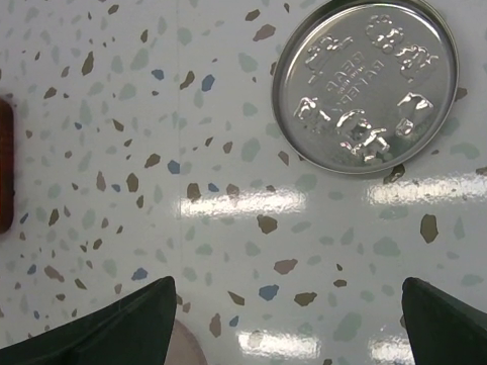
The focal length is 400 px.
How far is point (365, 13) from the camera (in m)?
0.30
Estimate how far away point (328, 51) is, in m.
0.31
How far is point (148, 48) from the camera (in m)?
0.38
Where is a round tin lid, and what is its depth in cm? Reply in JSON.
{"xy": [366, 77], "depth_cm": 30.0}
